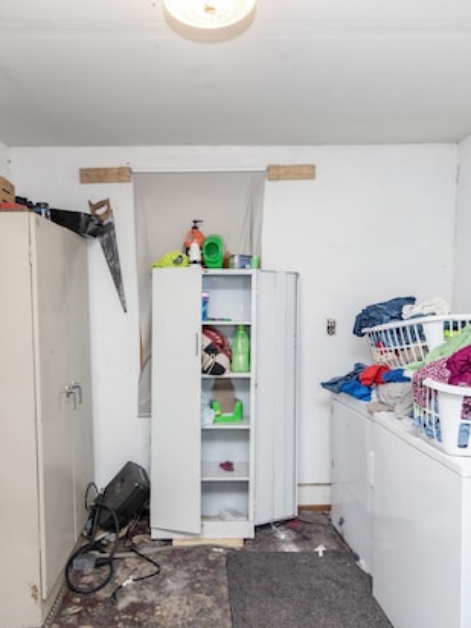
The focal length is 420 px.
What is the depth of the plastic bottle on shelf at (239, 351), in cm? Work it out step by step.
Endpoints: (241, 324), (240, 372)
True size ~ 30.2 cm
Size in pixels = sqrt((241 - 240)**2 + (372 - 324)**2) = 48 px
Distance = focal length * true size / size in pixels = 420 * 30.2 / 48 = 264.2 cm
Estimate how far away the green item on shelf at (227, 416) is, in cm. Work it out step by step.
Endpoints: (210, 409), (243, 409)
True size ~ 21.0 cm
Size in pixels = 243 - 210 = 33 px
Distance = focal length * true size / size in pixels = 420 * 21.0 / 33 = 267.3 cm
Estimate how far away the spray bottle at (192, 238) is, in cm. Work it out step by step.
Endpoints: (195, 219), (192, 263)
True size ~ 28.5 cm
Size in pixels = sqrt((195 - 192)**2 + (263 - 219)**2) = 44 px
Distance = focal length * true size / size in pixels = 420 * 28.5 / 44 = 272.0 cm
